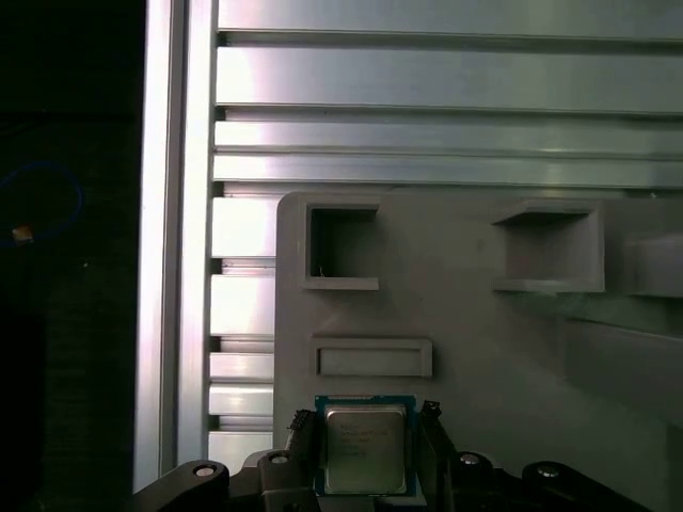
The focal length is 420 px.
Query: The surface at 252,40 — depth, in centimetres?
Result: I'd estimate 22.5 cm.
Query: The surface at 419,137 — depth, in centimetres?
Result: I'd estimate 22.3 cm.
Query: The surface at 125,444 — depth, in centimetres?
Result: I'd estimate 105.8 cm.
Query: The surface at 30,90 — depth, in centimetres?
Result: I'd estimate 108.5 cm.
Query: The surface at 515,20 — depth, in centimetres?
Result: I'd estimate 22.4 cm.
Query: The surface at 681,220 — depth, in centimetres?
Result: I'd estimate 21.6 cm.
